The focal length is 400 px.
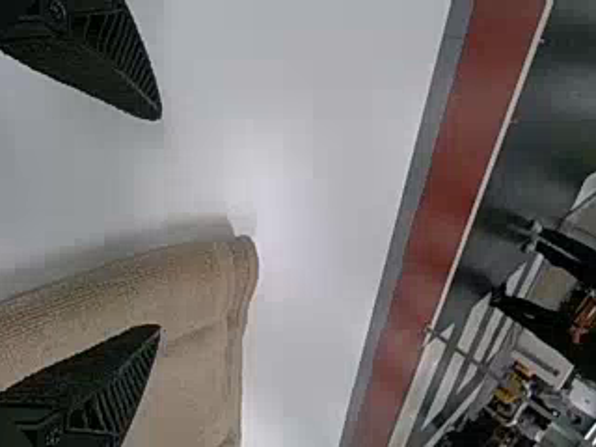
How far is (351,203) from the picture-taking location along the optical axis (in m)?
0.417

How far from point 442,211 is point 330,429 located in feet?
7.414

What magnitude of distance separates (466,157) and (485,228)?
1196 mm

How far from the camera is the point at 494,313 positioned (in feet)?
17.149

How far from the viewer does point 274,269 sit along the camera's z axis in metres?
0.389

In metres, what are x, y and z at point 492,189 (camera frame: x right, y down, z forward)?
(1.576, -0.279, 3.166)

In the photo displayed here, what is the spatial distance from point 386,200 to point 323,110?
160 millimetres

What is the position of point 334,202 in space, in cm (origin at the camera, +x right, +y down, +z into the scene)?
(3.7, -2.1, 39.9)

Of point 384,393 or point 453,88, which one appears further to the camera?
point 384,393

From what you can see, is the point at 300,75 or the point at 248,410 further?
the point at 248,410

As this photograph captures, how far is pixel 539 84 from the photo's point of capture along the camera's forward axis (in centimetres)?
284.6

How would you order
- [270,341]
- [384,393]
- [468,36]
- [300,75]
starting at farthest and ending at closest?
[384,393] > [468,36] > [270,341] > [300,75]

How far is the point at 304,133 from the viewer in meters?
0.333

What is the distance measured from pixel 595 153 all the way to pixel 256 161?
6.471 m

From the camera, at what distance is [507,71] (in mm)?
2404

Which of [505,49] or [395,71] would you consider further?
[505,49]

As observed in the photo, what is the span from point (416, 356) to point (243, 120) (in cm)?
394.1

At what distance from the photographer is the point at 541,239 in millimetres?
4720

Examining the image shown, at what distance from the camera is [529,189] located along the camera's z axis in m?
3.888

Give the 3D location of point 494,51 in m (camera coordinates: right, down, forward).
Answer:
(1.101, -0.965, 2.178)

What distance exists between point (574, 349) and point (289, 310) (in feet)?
16.007

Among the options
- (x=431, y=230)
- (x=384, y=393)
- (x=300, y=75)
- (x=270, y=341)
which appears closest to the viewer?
(x=300, y=75)

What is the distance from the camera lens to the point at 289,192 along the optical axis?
35.5cm
